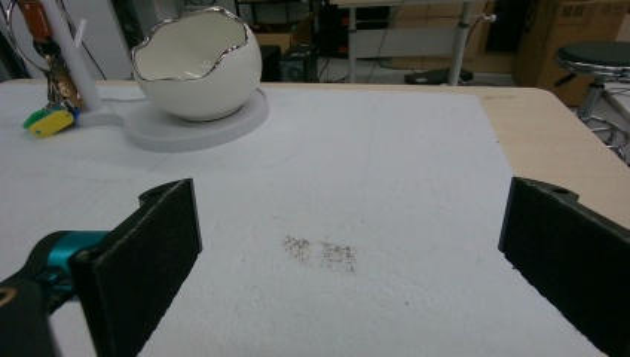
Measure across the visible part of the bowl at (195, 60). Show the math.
True size ≈ 12.7 cm
Edge pixels: (141, 88), (258, 44)
Size in pixels = √((258 - 141)² + (88 - 44)²) = 125 px
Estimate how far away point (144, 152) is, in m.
0.339
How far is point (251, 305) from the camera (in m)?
0.186
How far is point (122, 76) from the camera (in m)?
2.295
